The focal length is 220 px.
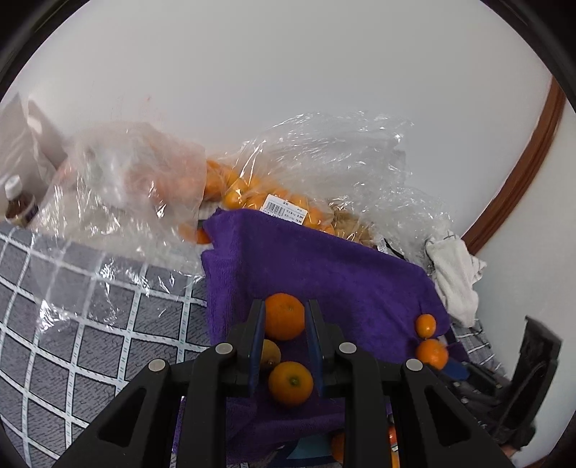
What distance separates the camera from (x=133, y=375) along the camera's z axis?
0.342 feet

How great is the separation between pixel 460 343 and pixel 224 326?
0.333 meters

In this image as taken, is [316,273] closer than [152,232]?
No

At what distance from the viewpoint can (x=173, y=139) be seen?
9.20 inches

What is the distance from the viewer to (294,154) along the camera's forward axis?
0.299m

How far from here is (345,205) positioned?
353 mm

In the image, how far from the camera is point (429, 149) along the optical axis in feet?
1.116

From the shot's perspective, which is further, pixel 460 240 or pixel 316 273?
pixel 460 240

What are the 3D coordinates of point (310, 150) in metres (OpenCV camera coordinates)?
(0.037, -0.146, 0.303)

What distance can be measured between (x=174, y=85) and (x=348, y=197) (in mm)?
329

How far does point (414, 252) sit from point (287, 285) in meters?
0.343

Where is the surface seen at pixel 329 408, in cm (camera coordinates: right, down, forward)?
(3.6, 13.1, 14.6)

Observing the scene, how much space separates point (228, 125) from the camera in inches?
11.06

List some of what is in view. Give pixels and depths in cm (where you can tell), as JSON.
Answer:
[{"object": "orange", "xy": [291, 383], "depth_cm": 12.6}, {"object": "bottle", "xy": [18, 205]}, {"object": "mandarin", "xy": [284, 317], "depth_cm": 16.7}, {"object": "small olive fruit", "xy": [268, 354], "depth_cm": 14.5}, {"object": "purple cloth", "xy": [324, 266], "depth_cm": 27.7}]

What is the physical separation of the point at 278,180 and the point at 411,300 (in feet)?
0.919

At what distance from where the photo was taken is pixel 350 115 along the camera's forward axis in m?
0.289

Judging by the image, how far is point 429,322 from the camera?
251 millimetres

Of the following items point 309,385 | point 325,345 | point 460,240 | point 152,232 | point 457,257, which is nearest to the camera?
point 325,345
